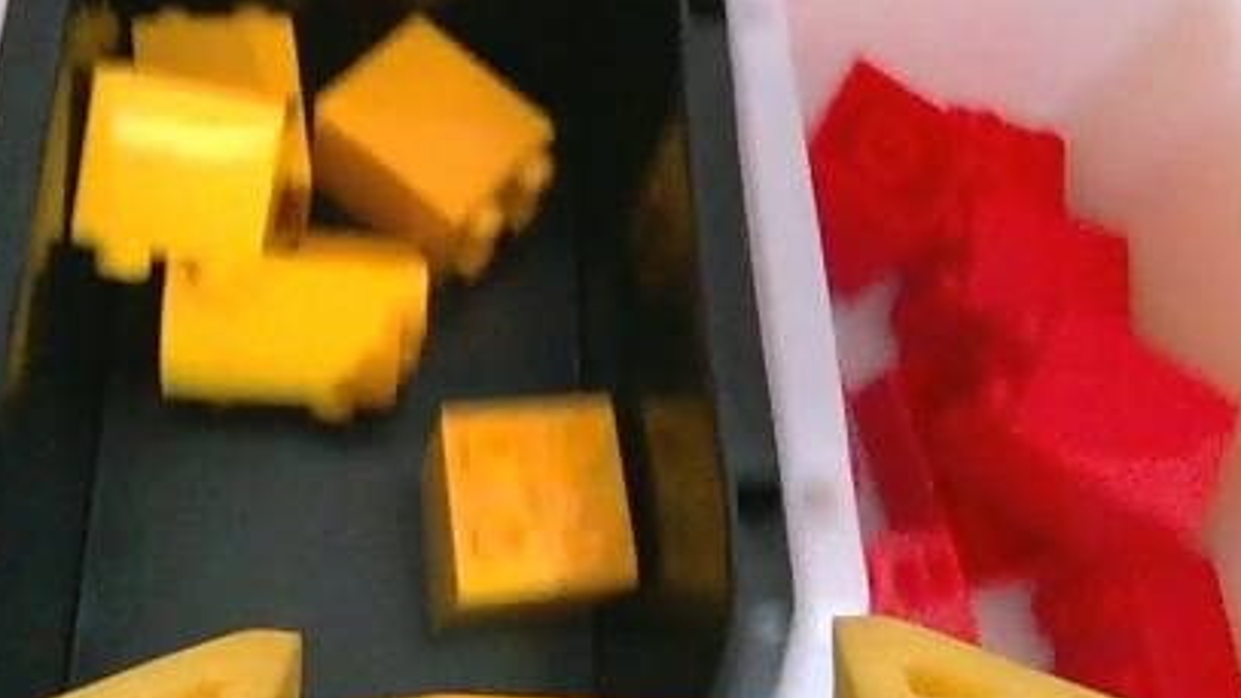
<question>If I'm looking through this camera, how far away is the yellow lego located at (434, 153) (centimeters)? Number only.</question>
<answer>24.0</answer>
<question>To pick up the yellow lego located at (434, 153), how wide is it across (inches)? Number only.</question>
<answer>1.9</answer>
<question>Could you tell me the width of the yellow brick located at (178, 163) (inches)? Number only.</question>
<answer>1.2</answer>
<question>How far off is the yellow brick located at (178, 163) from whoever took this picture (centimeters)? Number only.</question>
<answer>19.9</answer>
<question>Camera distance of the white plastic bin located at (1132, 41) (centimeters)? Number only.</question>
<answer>26.5</answer>
